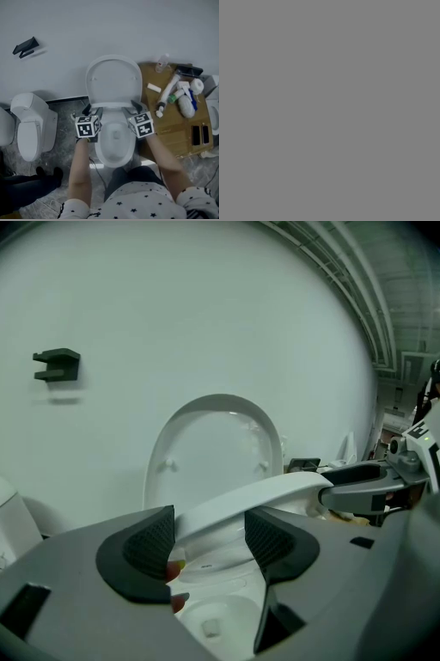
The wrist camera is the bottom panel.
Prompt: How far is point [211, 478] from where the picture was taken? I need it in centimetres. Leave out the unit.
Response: 32

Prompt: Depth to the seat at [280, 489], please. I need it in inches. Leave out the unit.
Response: 4

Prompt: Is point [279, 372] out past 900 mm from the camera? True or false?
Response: false

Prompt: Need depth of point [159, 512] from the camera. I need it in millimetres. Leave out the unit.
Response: 72

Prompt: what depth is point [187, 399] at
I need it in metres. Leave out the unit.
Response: 0.48

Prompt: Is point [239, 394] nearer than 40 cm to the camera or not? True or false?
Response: false

